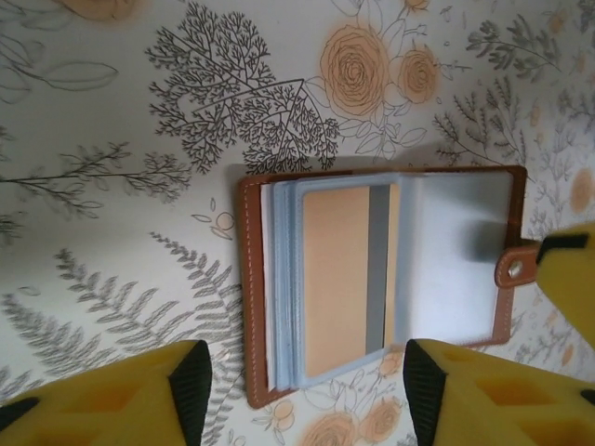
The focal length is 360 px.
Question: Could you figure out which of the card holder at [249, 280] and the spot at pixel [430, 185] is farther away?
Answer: the spot at pixel [430, 185]

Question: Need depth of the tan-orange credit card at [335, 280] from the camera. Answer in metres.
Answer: 0.164 m

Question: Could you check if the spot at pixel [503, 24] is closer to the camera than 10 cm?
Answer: no

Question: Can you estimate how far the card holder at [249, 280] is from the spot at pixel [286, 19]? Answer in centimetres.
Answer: 10.6 cm

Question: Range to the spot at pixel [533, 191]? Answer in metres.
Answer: 0.266 m

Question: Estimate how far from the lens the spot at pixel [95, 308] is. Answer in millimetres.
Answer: 126 mm

